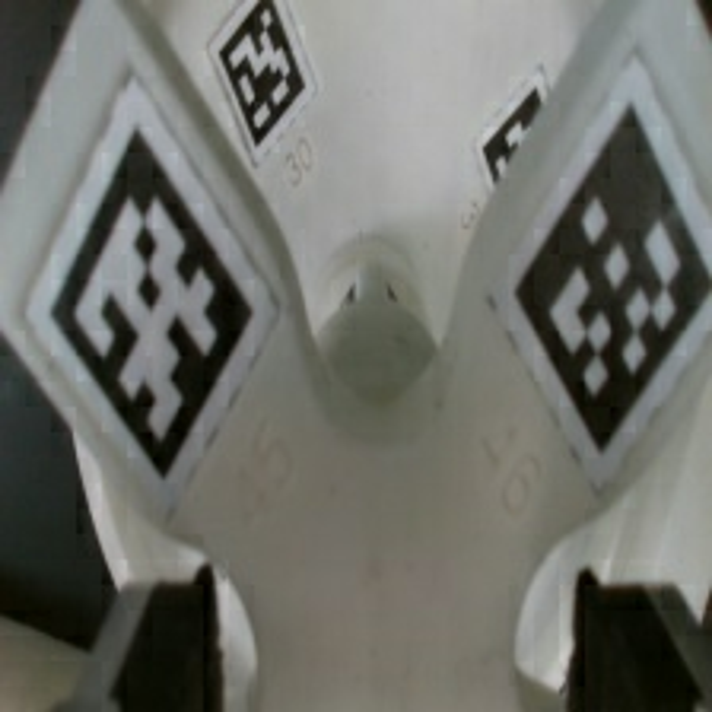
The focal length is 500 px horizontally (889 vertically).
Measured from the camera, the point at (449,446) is 2.7 in away.
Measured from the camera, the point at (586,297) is 2.6 in away.
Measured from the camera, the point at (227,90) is 6.6 in away.
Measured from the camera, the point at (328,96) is 6.6 in away.
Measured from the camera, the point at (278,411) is 2.6 in away.
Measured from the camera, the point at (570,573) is 7.3 in away.
